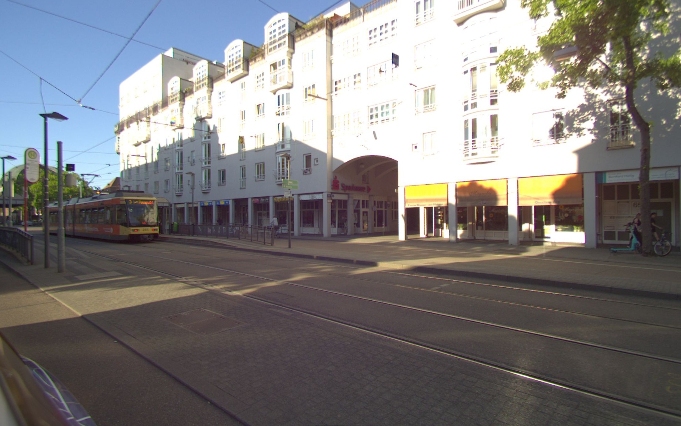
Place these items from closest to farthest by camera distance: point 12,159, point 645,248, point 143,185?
point 645,248 < point 12,159 < point 143,185

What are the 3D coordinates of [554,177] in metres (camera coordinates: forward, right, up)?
(17.32, 10.74, 1.63)

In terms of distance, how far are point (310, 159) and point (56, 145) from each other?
19.7m

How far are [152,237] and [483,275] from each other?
20.8m

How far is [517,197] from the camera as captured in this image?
18.4 meters

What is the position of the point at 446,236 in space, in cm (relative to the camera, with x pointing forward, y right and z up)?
(2407, 759, -166)

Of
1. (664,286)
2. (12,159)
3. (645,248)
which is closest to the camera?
(664,286)

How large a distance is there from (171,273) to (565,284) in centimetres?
1024

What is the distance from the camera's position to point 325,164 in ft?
90.0

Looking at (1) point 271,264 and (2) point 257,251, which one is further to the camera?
(2) point 257,251

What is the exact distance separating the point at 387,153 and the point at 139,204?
54.9 feet

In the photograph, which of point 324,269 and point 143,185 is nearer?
point 324,269

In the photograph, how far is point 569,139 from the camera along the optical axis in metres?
16.8

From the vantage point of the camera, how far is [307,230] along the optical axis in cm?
3308

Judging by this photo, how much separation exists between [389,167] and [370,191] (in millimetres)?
2610

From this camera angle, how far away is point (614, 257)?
1370cm

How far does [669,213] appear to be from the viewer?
1683cm

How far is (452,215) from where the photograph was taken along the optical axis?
25.0 m

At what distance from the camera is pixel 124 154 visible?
56.6 m

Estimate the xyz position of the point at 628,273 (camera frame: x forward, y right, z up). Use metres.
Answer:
(8.96, 7.41, -1.53)

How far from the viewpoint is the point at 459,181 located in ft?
67.7

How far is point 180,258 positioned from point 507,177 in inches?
643

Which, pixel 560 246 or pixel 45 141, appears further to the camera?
pixel 560 246
